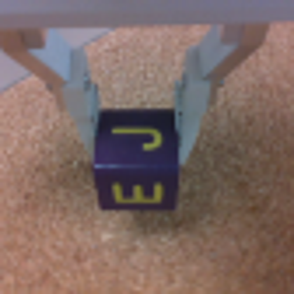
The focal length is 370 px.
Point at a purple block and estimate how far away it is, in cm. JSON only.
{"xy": [134, 166], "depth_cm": 15.4}
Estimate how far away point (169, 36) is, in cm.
33.0
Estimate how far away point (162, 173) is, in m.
0.155
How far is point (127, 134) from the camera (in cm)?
16.3
